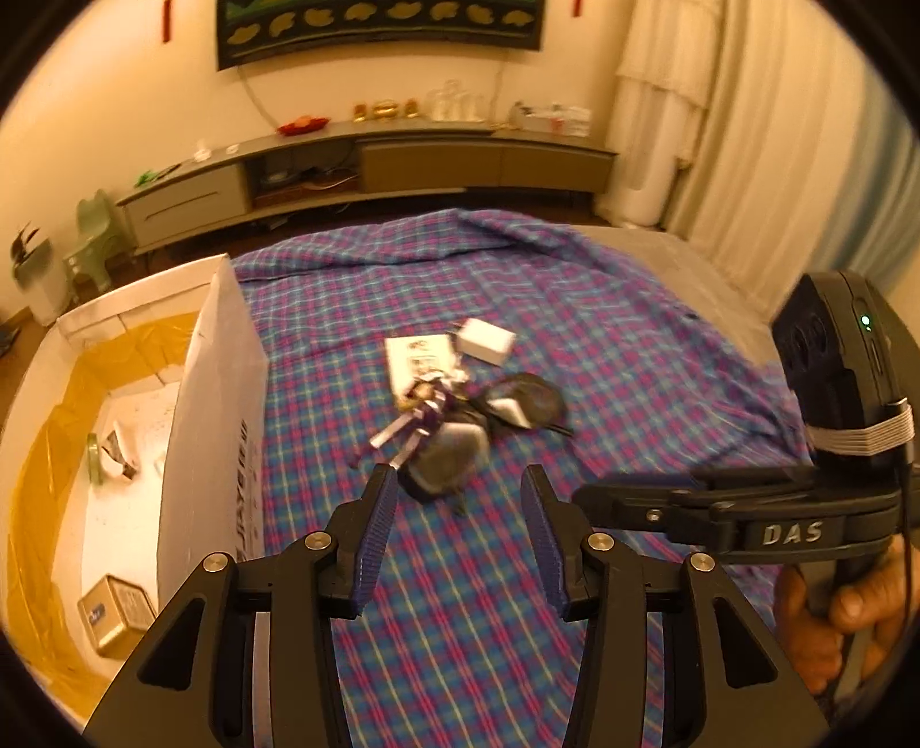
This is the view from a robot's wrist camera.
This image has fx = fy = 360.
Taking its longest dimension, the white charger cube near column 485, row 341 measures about two inches.
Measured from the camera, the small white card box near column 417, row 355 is eleven inches away.
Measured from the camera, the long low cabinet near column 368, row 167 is forty-five inches away.
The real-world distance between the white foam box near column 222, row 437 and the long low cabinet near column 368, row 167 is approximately fifty-two inches.
